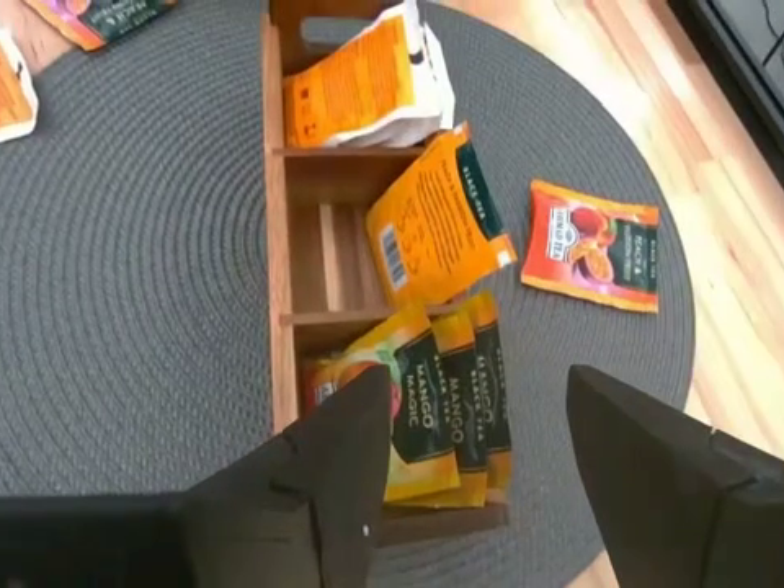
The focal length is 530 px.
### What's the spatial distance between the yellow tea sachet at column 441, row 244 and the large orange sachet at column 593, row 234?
~11 cm.

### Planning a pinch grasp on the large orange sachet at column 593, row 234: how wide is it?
~7 cm.

